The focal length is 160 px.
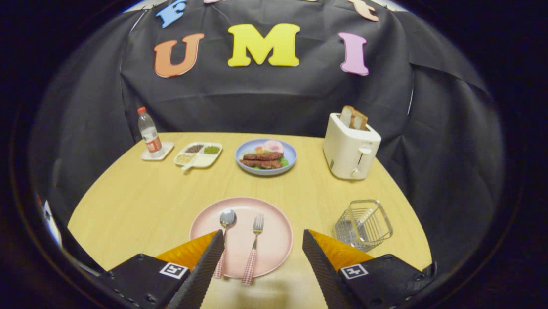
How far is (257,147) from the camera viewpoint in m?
0.587

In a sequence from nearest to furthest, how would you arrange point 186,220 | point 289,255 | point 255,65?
point 289,255
point 186,220
point 255,65

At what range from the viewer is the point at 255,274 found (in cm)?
19.1

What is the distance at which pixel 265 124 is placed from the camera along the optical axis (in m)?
0.787

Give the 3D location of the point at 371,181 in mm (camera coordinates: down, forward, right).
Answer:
(100, 453, 327)

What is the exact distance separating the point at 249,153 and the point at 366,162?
381mm

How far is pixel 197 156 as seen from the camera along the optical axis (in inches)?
19.95

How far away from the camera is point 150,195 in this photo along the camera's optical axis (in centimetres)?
33.9

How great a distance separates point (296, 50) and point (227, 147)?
61.3cm

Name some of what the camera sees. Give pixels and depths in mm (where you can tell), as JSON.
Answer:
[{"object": "water bottle", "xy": [150, 136]}, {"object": "pink plate", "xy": [271, 219], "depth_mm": 314}, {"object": "empty wire cutlery holder", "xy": [363, 224]}, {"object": "spoon", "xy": [227, 219], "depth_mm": 296}, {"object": "white toaster", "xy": [349, 150], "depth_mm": 400}, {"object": "divided white dish", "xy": [197, 154], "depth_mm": 513}]

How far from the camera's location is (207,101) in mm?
715

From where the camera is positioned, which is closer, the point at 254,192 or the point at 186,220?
the point at 186,220

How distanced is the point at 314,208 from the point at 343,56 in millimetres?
794

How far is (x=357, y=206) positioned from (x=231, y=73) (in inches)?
31.16

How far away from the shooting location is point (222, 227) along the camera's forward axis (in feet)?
0.937

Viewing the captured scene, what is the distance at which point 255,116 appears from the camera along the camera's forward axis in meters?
0.765

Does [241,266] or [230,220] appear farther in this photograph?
[230,220]

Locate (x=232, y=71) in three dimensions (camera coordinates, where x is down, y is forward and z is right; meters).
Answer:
(-0.462, 0.645, -0.191)
